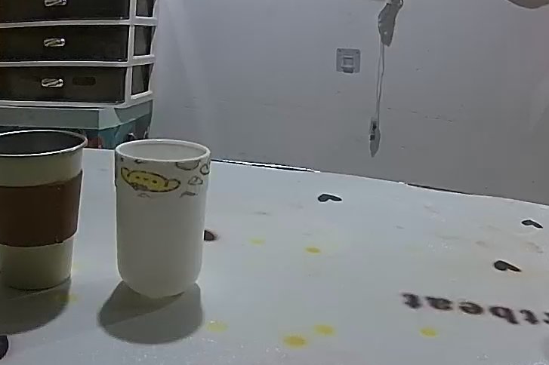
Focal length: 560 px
If the brown-sleeved cup located at (29, 208) were knocked straight sideways toward the closer of the photo's left and right edges, which edge would it head for, right or left?
Answer:
Left
Switching this landscape shot to portrait by rotating it 90 degrees to the right, is the brown-sleeved cup located at (29, 208) above or below the white cartoon cup located at (161, 227)?
Answer:
Above
